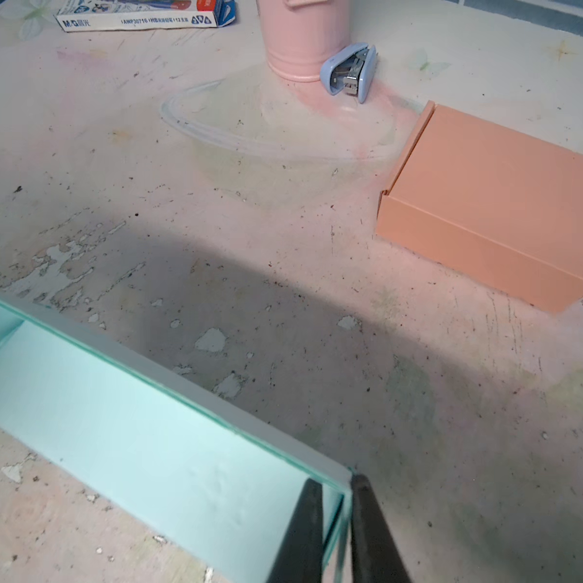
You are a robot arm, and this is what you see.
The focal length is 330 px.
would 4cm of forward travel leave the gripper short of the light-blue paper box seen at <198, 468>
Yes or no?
no

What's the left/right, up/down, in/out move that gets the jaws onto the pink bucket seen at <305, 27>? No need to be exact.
2cm to the left, 17cm up, 32cm forward

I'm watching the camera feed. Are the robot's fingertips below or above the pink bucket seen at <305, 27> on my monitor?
below

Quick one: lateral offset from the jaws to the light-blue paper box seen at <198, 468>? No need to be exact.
4cm to the left

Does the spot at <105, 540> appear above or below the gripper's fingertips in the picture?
below

